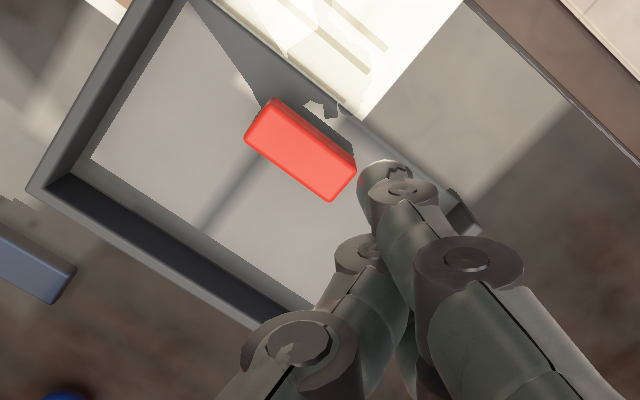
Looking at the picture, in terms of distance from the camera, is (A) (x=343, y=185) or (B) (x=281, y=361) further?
(A) (x=343, y=185)

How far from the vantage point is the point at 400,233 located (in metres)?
0.09

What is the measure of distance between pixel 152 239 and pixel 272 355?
0.20 metres

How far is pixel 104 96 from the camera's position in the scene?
0.725ft

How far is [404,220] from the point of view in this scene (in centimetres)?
9.3

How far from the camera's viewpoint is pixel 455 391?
61mm

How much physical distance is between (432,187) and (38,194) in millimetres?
210

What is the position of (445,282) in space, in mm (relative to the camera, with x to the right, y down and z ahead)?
(19, 13, 70)

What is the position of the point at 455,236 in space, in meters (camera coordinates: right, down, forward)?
(0.025, 0.007, 0.082)

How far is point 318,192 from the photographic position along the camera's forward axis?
23.1 cm

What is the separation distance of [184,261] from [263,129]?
9.5 cm

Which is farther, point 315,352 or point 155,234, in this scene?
point 155,234

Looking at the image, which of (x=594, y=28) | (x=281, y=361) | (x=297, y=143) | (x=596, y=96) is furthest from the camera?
(x=594, y=28)

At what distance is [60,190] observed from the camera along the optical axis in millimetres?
237

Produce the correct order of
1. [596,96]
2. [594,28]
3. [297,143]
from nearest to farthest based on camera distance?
[297,143], [596,96], [594,28]

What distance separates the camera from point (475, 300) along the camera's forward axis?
6.5 centimetres

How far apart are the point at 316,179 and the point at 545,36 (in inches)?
5.55

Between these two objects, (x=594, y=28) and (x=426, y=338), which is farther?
(x=594, y=28)

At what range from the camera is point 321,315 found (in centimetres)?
8.3

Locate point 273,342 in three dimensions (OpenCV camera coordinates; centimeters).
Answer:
(-0.8, 2.4, 7.6)

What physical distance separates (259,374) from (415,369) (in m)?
0.03

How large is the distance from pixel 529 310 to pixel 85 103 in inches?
8.37

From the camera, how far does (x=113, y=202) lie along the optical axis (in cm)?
25.9
